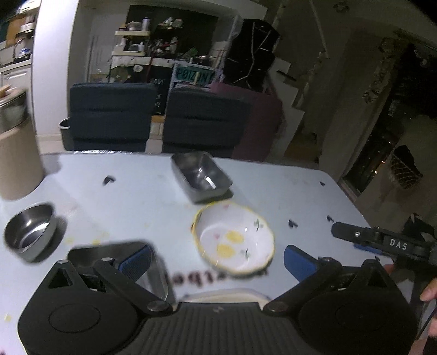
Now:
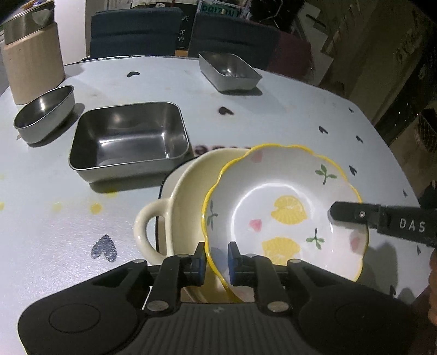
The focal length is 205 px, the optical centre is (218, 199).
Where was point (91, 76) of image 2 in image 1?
[69, 178]
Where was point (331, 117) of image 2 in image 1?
[301, 203]
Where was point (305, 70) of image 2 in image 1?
[277, 127]
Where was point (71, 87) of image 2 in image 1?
[53, 207]
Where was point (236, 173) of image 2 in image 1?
hidden
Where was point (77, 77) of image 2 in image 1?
[56, 176]
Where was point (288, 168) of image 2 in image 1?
hidden
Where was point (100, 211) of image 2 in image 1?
hidden
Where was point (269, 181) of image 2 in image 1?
hidden
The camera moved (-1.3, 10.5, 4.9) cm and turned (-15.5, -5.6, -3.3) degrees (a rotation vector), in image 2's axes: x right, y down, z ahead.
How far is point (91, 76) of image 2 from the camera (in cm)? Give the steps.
Same point in image 1: (69, 178)
Lens distortion: too large to triangulate
Estimated depth ≈ 32.9 cm
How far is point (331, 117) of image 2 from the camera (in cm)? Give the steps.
Same point in image 1: (301, 203)
Lens distortion: too large to triangulate
Estimated depth ≈ 46.5 cm
